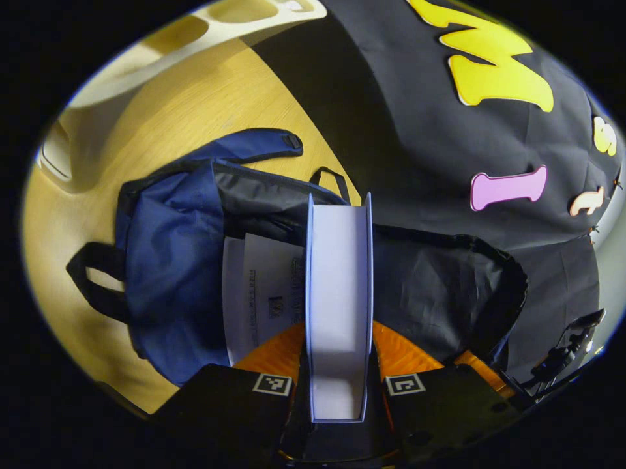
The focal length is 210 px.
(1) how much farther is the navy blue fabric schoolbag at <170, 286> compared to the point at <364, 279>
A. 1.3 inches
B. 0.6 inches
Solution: A
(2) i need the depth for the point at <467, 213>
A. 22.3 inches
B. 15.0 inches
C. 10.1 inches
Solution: A
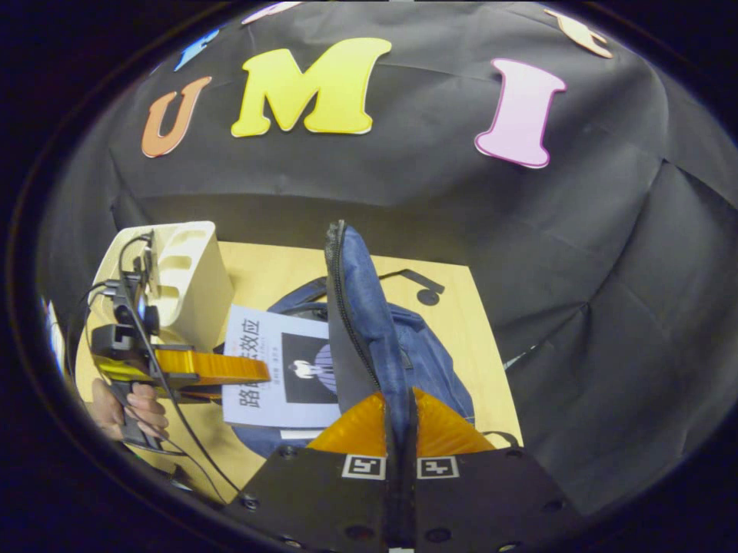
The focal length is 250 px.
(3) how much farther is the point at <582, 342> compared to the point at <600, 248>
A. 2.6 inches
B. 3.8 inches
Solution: B
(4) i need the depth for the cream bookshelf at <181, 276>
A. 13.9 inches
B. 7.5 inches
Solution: A
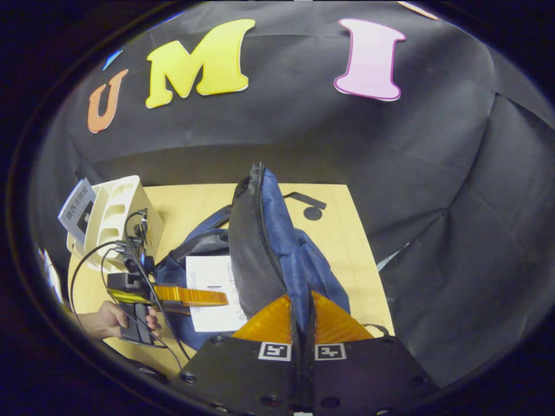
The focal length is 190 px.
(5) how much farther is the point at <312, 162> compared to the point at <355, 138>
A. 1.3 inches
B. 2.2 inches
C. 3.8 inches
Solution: C
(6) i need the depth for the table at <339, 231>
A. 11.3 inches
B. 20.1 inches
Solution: B
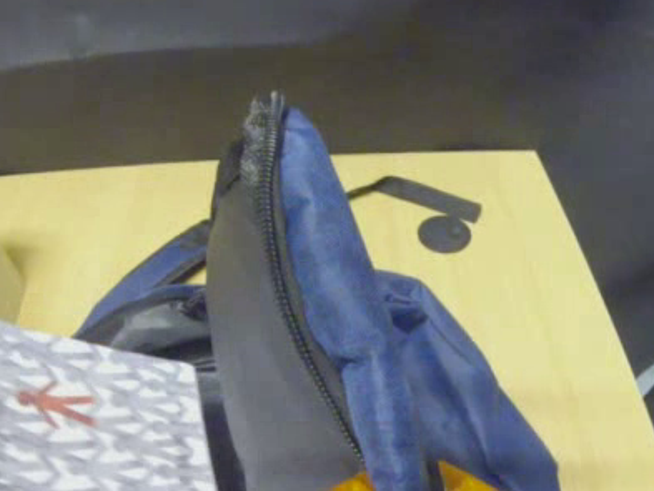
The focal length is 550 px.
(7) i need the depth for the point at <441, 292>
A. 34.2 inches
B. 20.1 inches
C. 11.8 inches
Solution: B
